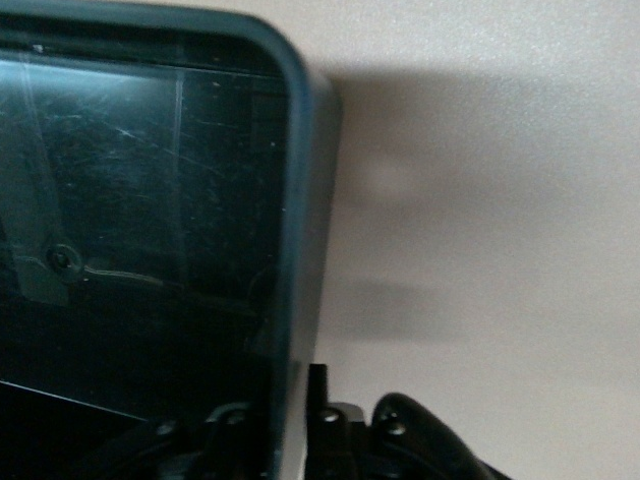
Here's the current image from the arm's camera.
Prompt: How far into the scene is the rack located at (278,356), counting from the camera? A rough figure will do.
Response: Not in this picture.

Prompt: Figure out the depth difference between the spot at pixel (224,36) and the closer box located at (299,240)
A rough figure will do.
Response: Around 5 cm.

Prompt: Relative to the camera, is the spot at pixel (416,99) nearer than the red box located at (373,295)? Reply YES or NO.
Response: No red box visible.

Prompt: How much distance lies between the spot at pixel (448,67) and the spot at pixel (220,335), point to point? A rough figure will do.
Response: Around 16 cm.

